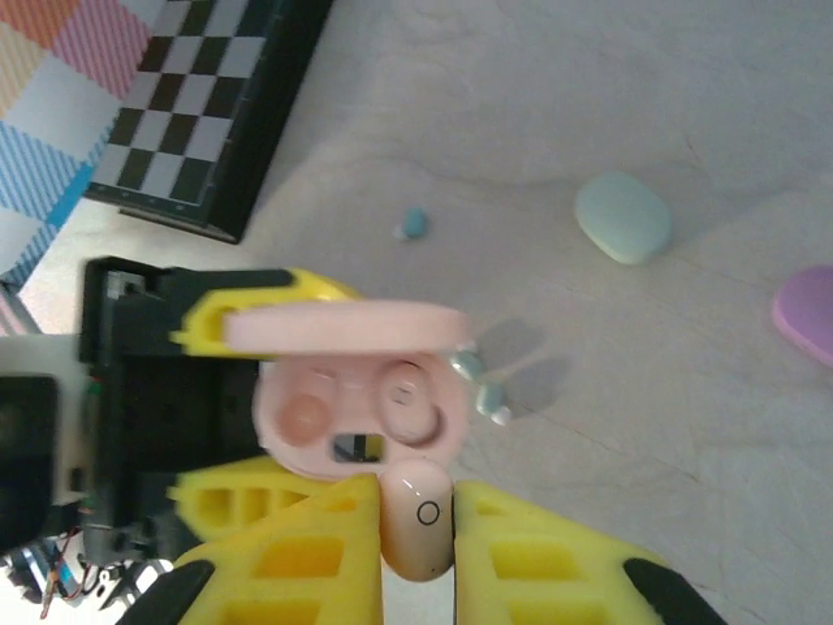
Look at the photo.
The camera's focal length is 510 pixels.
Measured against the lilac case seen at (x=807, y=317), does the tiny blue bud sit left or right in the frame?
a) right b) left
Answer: b) left
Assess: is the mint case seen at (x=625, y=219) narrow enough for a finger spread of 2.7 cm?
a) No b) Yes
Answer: a) No
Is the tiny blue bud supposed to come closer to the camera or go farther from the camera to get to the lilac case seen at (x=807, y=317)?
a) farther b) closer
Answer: b) closer
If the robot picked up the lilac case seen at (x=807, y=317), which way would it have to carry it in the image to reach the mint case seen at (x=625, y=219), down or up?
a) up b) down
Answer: a) up
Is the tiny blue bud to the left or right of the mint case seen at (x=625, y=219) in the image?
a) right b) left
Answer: b) left
